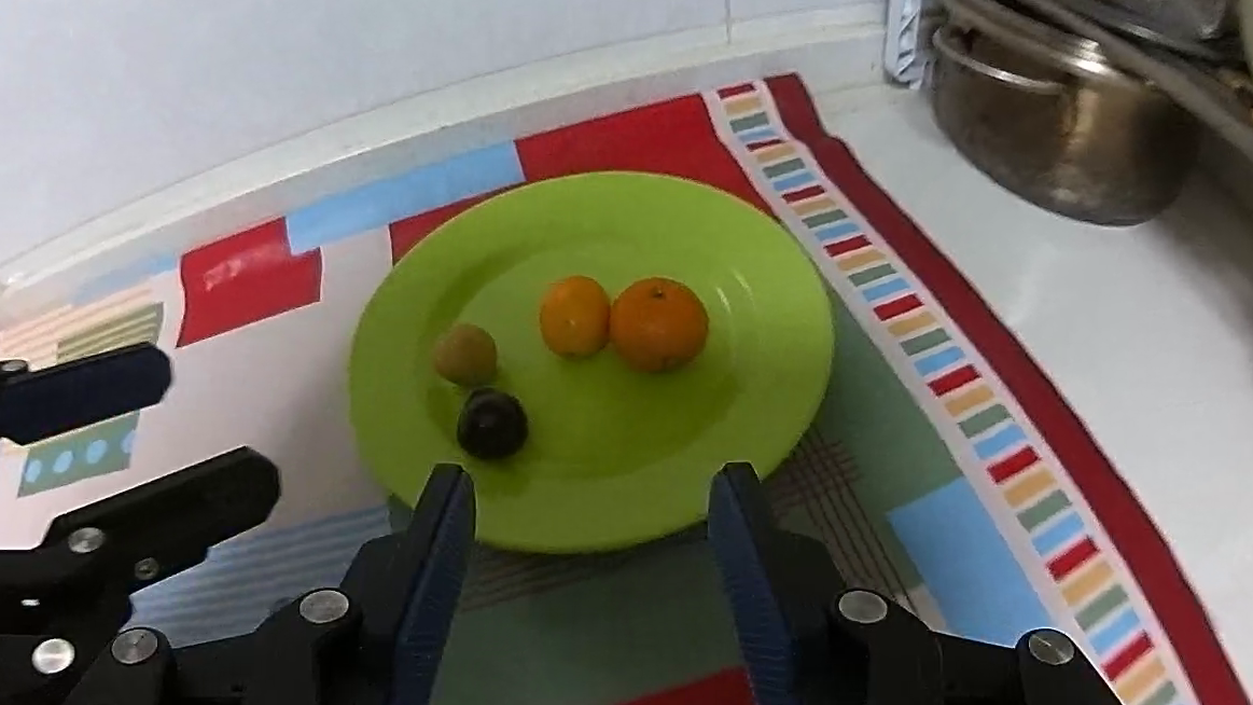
> If you wanted to hide one of these under the other, which would go on top, the green plate @ <621, 457> or the dark fruit @ <495, 424>?
the green plate
> If the dark fruit @ <495, 424> and the green plate @ <621, 457> were moved into a crowded drawer, which would need the smaller clear patch, the green plate @ <621, 457> or the dark fruit @ <495, 424>?
the dark fruit
